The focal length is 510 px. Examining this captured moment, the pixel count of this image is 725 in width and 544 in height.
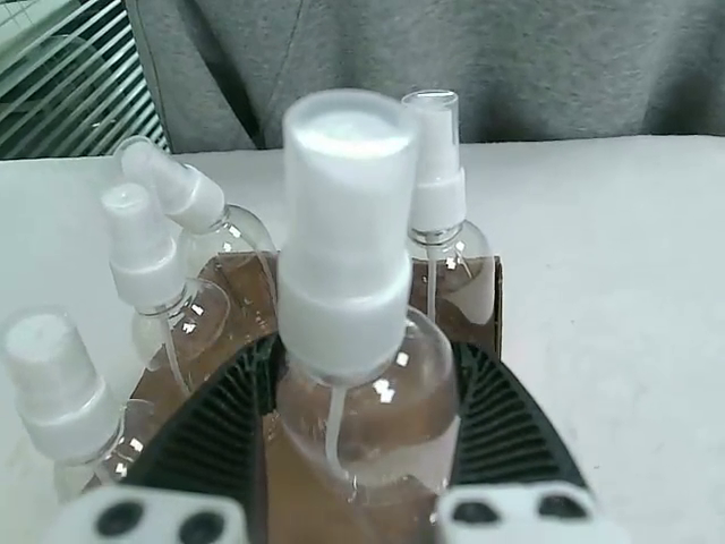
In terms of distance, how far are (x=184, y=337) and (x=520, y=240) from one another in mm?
205

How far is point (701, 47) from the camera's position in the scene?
13.87 inches

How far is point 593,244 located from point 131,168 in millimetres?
250

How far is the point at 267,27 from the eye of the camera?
15.60 inches

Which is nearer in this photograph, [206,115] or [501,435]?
[501,435]

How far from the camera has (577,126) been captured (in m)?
0.40

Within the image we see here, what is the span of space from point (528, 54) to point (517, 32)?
0.02m

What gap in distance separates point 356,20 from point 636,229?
0.24m

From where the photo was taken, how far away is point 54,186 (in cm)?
42.4

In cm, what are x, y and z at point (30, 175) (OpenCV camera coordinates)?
(-29.5, -8.4, 44.1)

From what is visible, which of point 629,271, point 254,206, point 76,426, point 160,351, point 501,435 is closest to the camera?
point 501,435

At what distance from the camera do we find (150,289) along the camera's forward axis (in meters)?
0.18

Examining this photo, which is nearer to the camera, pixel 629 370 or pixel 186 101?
pixel 629 370

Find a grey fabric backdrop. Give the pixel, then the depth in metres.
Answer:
[476,58], 0.375 metres

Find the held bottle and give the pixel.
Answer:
(346, 217)

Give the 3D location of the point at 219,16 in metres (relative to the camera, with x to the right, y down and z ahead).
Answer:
(-0.122, -0.203, 0.406)

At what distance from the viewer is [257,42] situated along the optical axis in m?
0.41

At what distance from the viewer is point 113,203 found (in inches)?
6.43

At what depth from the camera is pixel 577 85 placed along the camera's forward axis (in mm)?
375
